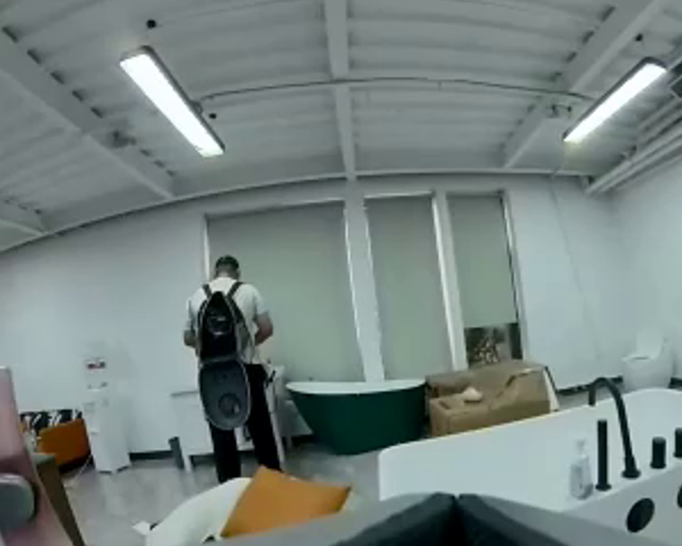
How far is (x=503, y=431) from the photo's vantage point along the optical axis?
1.24 metres

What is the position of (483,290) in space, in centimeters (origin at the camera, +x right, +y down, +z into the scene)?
(156.4, 16.6, 361.7)

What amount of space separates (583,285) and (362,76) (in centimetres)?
321.8

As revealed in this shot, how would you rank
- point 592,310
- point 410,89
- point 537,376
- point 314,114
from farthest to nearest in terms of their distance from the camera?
point 592,310 > point 314,114 > point 410,89 > point 537,376

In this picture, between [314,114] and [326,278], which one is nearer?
[314,114]

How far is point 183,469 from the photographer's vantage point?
10.094ft

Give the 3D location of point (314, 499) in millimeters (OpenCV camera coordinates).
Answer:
(-168, 971, 1358)

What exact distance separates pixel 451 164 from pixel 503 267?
4.255ft

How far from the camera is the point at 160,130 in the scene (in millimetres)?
2879

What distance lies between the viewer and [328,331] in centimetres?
370.0

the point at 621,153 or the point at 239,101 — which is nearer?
the point at 239,101

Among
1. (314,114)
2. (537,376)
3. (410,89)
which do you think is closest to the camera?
(537,376)

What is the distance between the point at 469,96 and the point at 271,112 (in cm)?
161.5

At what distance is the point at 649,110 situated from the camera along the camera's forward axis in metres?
2.35

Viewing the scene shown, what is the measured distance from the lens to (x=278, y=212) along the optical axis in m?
3.99

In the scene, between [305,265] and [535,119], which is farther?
[305,265]

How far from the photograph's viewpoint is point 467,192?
377.8 centimetres

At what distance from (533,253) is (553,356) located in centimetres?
122.6

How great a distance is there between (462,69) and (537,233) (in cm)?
211.5

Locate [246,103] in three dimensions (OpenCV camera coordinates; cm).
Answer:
(-77.3, -130.2, 270.8)

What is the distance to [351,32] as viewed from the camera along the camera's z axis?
2.07 meters

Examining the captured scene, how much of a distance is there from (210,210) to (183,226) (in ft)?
1.14

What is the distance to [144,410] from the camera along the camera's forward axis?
3.59m
